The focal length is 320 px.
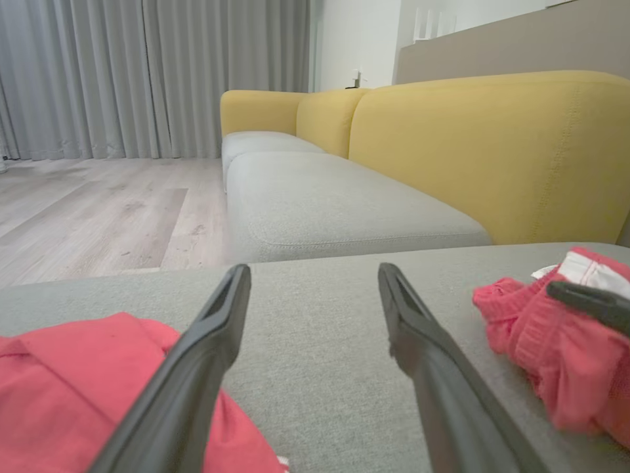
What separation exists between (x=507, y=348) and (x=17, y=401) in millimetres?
321

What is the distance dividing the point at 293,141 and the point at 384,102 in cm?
85.2

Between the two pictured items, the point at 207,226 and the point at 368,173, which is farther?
the point at 207,226

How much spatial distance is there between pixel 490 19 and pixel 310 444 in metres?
1.866

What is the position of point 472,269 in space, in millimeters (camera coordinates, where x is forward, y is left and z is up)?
(431, -214, -45)

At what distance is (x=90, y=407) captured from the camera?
16.0 cm

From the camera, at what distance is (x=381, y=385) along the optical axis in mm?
229

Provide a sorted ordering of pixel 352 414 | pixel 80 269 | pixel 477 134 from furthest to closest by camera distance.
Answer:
pixel 80 269
pixel 477 134
pixel 352 414

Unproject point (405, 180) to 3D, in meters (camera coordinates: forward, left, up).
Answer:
(1.143, -0.319, 0.195)

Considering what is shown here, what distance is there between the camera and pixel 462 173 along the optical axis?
2.867 feet

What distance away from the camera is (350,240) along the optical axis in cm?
61.4

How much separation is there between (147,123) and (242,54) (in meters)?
1.162

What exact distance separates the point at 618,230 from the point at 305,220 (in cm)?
75.5

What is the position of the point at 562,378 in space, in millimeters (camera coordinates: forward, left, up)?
(196, -158, -91)

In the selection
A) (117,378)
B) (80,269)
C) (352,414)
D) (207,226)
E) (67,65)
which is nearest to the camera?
(117,378)

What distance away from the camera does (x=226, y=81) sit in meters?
3.262

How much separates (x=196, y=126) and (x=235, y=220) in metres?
2.887

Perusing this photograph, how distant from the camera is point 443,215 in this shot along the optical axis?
75.4 cm

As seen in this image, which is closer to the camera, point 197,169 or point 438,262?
point 438,262

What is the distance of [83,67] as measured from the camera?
2868 millimetres

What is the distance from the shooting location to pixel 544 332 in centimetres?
21.2

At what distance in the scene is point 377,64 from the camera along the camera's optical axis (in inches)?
77.87

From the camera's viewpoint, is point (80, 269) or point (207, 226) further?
point (207, 226)
